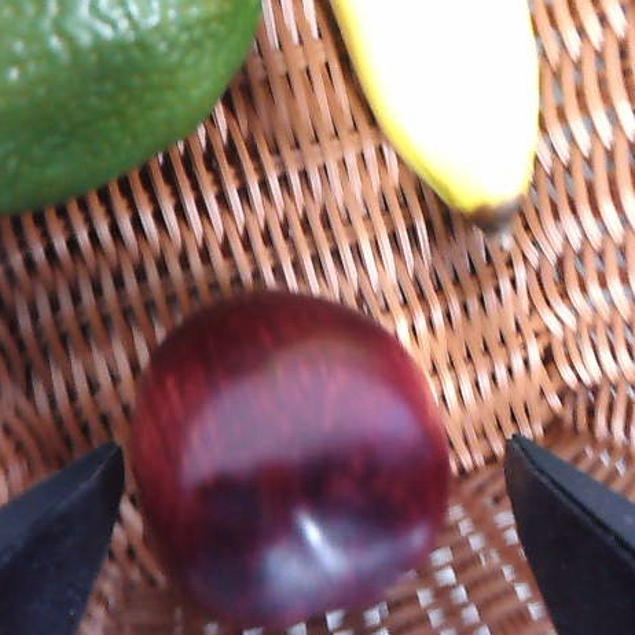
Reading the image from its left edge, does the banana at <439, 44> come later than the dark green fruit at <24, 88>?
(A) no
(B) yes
(B)
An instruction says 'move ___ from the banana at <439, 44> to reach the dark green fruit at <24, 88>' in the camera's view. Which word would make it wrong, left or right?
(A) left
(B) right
(B)
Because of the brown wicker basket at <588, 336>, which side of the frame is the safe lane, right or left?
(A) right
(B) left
(B)
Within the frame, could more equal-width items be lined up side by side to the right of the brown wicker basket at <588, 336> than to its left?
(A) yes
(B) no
(B)
